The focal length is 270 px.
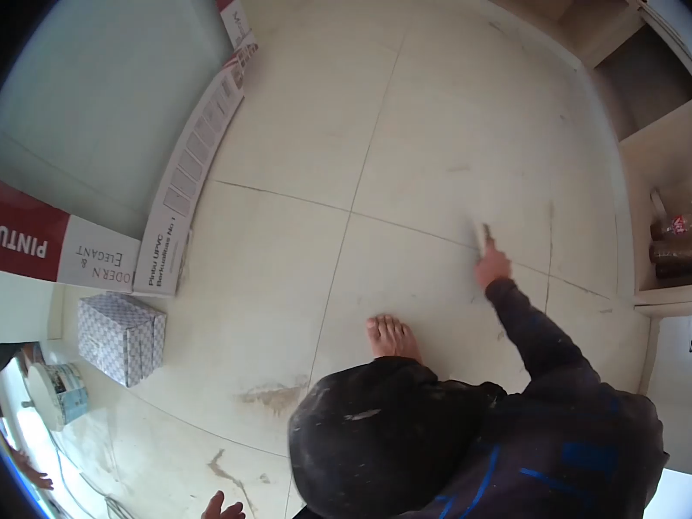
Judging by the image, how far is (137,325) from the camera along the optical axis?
15.88 inches

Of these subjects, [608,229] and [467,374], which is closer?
[467,374]

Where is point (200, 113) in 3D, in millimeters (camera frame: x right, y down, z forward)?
(-327, -317, 456)

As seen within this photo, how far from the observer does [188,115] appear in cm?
42.0

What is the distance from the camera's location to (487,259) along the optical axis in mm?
516

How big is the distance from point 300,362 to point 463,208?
53.3cm

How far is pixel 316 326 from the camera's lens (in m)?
0.552

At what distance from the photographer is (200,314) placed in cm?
54.2

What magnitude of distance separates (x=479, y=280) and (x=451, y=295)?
0.093 m

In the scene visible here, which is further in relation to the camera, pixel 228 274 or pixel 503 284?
pixel 228 274

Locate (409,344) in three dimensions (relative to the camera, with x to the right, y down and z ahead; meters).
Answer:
(0.130, 0.178, 0.524)

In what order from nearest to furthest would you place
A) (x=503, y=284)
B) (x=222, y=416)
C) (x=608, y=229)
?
(x=503, y=284), (x=222, y=416), (x=608, y=229)

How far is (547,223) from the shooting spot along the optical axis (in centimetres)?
63.7

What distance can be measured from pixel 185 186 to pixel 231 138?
0.633 ft

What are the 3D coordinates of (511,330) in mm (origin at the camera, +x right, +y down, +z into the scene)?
(297, 127, 401)

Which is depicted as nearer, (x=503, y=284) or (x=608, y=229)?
(x=503, y=284)

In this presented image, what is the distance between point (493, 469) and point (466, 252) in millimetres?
539

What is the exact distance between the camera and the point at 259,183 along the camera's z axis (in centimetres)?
59.9

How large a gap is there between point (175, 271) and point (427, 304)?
57.4cm

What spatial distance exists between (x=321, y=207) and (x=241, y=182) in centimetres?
20.9

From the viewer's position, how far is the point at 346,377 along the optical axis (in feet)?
0.619

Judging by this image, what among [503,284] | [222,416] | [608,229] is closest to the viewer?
[503,284]

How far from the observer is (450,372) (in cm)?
54.4
